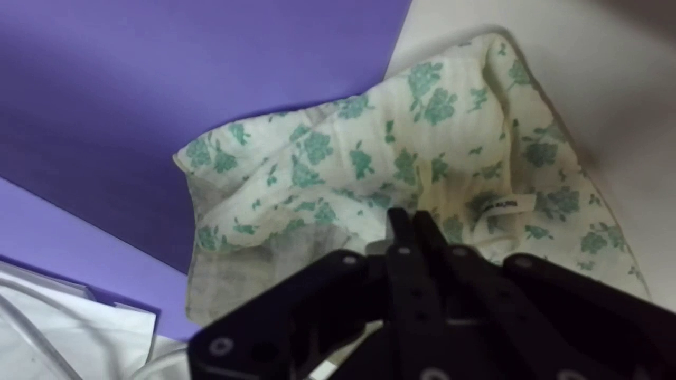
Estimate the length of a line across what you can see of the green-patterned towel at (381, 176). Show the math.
True size ≈ 19.6 cm
Opposite edges: (190, 188), (579, 165)
Size in pixels = √((579 - 190)² + (188 - 165)²) = 390 px
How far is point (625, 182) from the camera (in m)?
0.198
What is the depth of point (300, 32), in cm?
17.8
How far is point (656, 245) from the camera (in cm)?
21.2
